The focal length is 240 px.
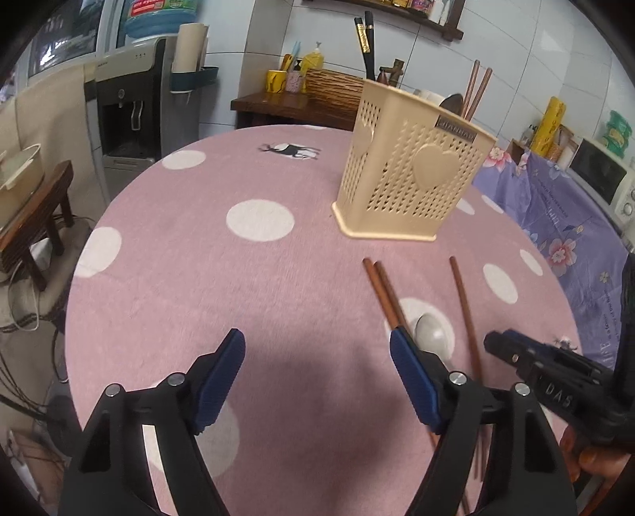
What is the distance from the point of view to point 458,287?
0.239 metres

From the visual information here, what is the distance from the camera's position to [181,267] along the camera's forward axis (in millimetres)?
184

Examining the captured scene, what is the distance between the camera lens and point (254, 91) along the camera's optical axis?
2.543ft

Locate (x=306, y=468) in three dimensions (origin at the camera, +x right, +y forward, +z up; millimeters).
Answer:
(-7, 107, -119)

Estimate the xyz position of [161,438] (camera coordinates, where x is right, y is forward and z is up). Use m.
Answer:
(-0.043, 0.044, -0.047)

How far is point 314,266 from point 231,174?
0.611ft

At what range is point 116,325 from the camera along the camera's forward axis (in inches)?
5.25

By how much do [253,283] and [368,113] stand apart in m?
0.179

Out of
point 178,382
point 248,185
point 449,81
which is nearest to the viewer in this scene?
point 178,382

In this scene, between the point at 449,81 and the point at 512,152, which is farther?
the point at 512,152

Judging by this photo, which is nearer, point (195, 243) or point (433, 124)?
point (433, 124)

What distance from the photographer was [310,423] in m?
0.128

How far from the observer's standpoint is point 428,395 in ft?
0.228

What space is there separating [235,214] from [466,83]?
4.195 feet

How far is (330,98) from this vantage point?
0.667 m

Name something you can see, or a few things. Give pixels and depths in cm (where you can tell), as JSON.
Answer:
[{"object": "woven basin", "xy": [333, 85], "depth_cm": 62.4}, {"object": "wooden stool", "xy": [36, 214]}, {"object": "beige perforated utensil holder", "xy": [409, 171], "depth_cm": 20.0}, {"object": "water dispenser", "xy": [131, 99]}, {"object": "purple floral cloth", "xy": [564, 222]}, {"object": "pink dotted table", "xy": [199, 286], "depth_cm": 17.6}]

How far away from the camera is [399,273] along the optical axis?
0.234 meters

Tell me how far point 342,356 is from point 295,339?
0.116 ft
